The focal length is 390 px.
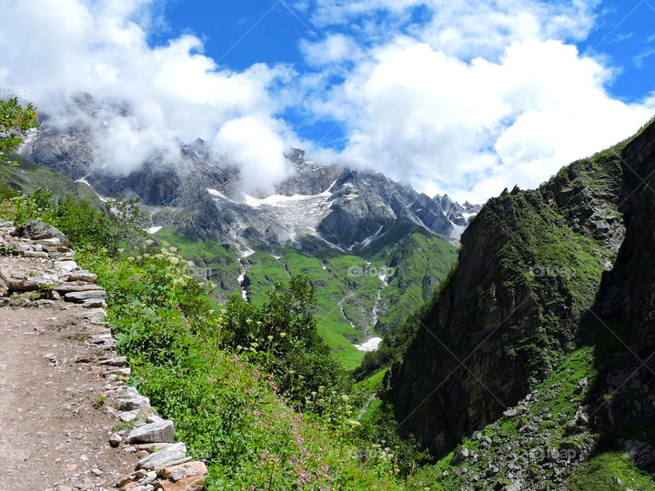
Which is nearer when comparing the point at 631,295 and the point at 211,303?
the point at 211,303

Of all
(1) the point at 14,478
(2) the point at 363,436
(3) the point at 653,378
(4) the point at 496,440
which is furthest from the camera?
(4) the point at 496,440

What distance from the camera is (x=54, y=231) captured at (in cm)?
1929

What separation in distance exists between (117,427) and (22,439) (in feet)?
5.22

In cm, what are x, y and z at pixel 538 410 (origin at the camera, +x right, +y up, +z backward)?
(2698, -2109, -4864)

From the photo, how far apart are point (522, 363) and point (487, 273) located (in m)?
20.9

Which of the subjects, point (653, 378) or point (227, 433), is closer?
point (227, 433)

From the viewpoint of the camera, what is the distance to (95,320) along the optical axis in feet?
39.0

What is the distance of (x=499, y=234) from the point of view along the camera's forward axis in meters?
75.6

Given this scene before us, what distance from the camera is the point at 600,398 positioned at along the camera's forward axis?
41.9m

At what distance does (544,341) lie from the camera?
57.4 meters

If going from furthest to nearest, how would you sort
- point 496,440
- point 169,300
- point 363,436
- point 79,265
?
point 496,440, point 363,436, point 79,265, point 169,300

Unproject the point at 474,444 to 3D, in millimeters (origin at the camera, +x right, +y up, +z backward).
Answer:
(19745, -26573, -51479)

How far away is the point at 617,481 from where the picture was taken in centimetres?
3236

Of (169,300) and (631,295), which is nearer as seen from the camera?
(169,300)

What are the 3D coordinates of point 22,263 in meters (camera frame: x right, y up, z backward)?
(-11.40, -0.66, -15.60)

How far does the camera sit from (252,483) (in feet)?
22.7

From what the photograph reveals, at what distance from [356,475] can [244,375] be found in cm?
376

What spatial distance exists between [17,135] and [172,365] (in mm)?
8859

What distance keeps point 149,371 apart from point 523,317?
64260mm

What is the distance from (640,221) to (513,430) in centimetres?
3982

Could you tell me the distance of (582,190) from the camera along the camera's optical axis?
7476 centimetres

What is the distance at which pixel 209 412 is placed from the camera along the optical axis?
8737 mm
